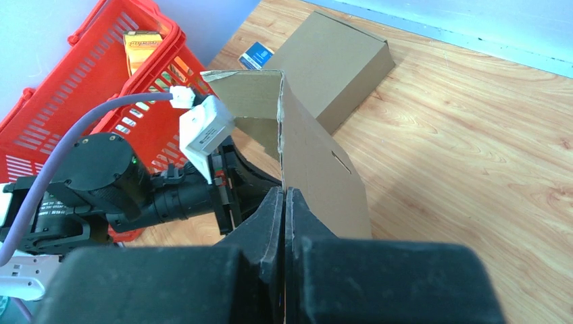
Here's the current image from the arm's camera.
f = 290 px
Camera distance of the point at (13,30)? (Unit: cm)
~54.7 cm

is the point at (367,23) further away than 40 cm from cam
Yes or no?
yes

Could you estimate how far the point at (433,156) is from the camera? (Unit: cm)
~43.0 cm

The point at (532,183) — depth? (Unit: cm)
~36.4 cm

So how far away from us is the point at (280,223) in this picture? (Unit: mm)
~96 mm

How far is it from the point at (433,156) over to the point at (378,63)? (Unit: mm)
~179 mm

